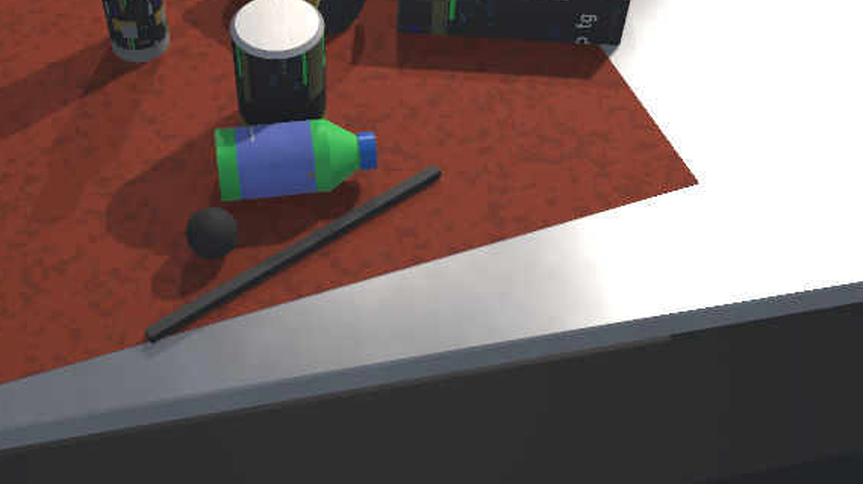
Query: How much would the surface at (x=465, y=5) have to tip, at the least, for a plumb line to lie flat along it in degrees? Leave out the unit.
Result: 0
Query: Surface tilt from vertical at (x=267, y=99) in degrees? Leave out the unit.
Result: 0
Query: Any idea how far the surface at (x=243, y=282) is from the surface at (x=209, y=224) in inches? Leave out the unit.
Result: 2.0
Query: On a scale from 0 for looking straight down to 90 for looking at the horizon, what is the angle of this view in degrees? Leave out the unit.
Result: 38
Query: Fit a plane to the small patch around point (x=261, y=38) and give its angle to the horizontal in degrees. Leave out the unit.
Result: 0
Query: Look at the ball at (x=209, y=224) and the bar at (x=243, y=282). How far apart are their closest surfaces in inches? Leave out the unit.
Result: 0.8
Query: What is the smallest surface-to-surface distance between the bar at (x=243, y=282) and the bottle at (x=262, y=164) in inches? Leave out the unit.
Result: 0.8
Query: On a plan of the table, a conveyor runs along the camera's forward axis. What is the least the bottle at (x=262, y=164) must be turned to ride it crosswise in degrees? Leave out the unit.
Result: 10
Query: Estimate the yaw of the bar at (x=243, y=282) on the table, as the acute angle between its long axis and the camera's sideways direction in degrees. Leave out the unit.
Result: 39
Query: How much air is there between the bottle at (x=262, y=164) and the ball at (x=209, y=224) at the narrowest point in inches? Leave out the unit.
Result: 0.5
